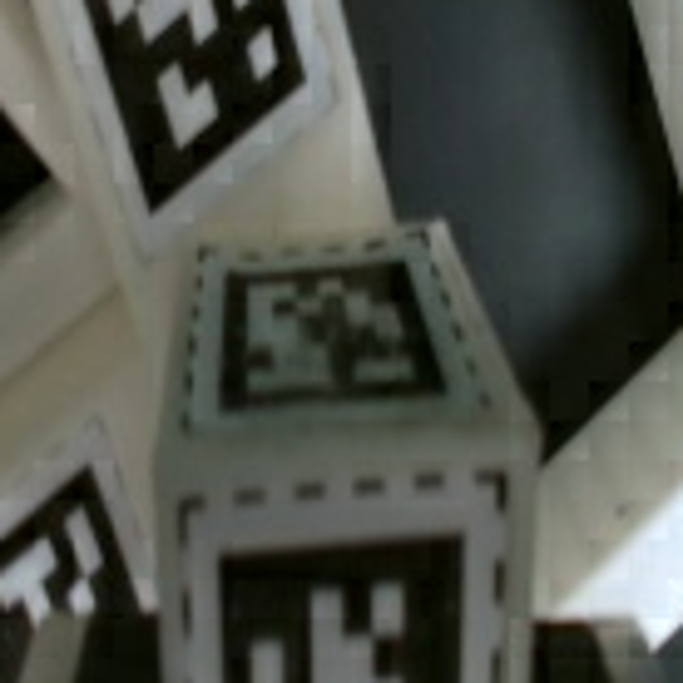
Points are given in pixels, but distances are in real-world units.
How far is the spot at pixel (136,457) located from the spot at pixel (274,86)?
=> 0.042 m
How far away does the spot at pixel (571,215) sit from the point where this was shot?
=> 0.203 m
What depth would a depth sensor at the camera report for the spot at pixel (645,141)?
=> 0.201 m
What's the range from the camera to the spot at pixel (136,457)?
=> 0.129 m
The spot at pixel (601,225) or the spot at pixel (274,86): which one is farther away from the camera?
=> The spot at pixel (601,225)
